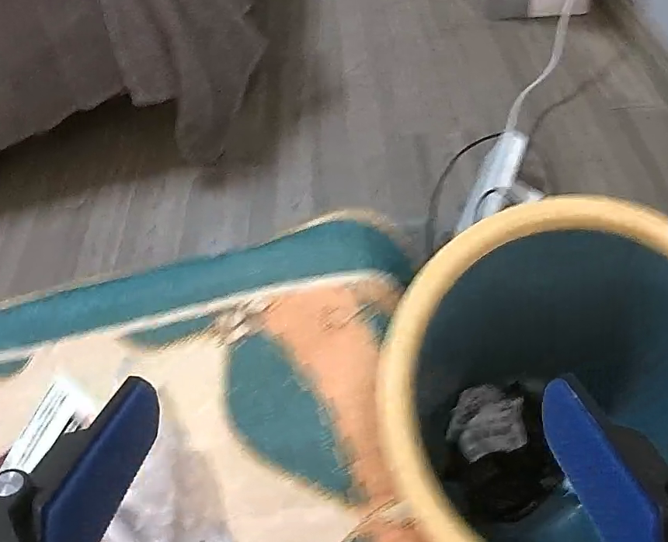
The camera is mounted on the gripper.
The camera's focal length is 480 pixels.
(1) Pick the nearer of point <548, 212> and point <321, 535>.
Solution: point <321, 535>
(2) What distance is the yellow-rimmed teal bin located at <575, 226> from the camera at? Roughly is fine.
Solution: 293 mm
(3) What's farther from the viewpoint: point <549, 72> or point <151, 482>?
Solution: point <549, 72>
